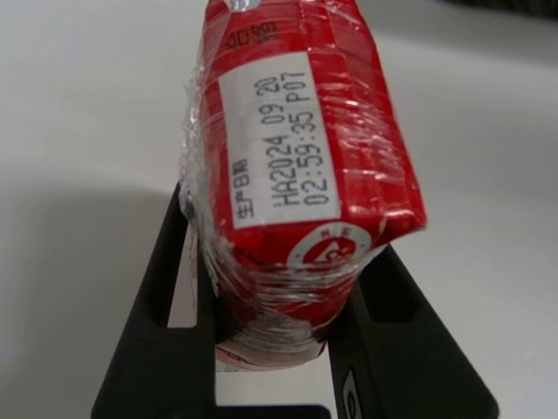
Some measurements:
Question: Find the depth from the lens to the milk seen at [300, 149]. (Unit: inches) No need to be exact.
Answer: Roughly 3 inches.

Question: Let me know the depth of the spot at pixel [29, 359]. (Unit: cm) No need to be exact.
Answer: Roughly 14 centimetres.

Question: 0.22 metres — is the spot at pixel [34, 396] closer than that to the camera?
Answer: Yes.

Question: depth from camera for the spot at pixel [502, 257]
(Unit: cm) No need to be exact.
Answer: Roughly 18 centimetres.

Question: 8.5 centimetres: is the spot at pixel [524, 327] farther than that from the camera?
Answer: Yes.

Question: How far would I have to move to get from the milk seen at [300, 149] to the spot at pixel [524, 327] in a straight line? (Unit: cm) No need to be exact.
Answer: Roughly 13 centimetres.

